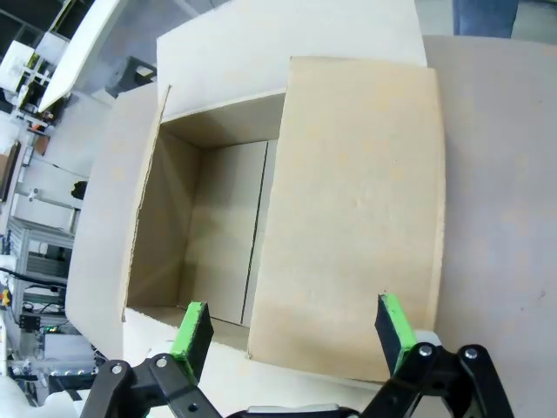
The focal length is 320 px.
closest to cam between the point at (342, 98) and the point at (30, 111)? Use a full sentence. The point at (342, 98) and the point at (30, 111) differ in depth, and the closer of them is the point at (342, 98).
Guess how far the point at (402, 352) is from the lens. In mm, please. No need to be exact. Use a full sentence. In camera coordinates, the point at (402, 352) has a depth of 98 mm.
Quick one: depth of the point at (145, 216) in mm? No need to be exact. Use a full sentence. The camera sees the point at (145, 216) at a depth of 388 mm.
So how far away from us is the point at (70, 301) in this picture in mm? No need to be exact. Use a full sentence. From the lens, the point at (70, 301) is about 631 mm away.
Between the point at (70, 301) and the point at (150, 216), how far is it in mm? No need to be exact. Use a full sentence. The point at (150, 216) and the point at (70, 301) sit about 463 mm from each other.
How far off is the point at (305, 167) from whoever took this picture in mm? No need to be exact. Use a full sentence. Looking through the camera, the point at (305, 167) is about 219 mm away.
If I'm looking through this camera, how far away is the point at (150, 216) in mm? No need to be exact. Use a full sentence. Relative to the camera, the point at (150, 216) sits at a depth of 393 mm.
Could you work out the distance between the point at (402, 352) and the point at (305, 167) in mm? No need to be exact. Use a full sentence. The estimated distance from the point at (305, 167) to the point at (402, 352) is 148 mm.
